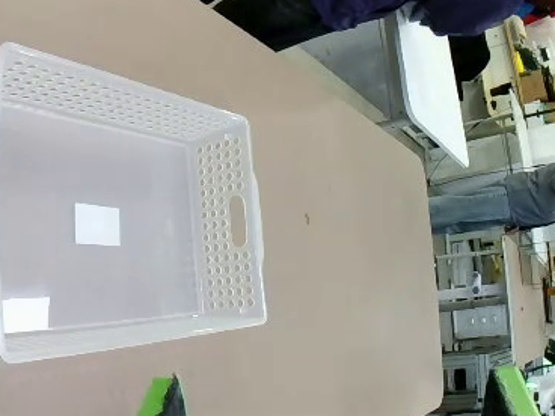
Would the basket at 112,226 be more than 20 cm from the camera in this shot? (Y/N) -> Y
does pixel 496,8 exceed 150 cm in distance from the camera
(Y/N) -> N
am i right that pixel 486,312 is further from camera than pixel 210,91
(Y/N) -> Y
What depth would a depth sensor at the camera report for pixel 12,64? Use centimetres. -> About 35.0 cm
What is the true 3D distance from pixel 427,246 to the basket at 112,226? Use centimetres. -> About 85.7 cm
What's the as-the-crow-flies distance from pixel 486,312 to pixel 496,8? Use centimetres. -> About 234.7 cm
Is the distance from the camera to pixel 62,85 smaller than the distance from the camera to pixel 427,246? (Y/N) -> Y
Depth estimate for pixel 548,39, please. Use centimetres. -> About 380.6 cm
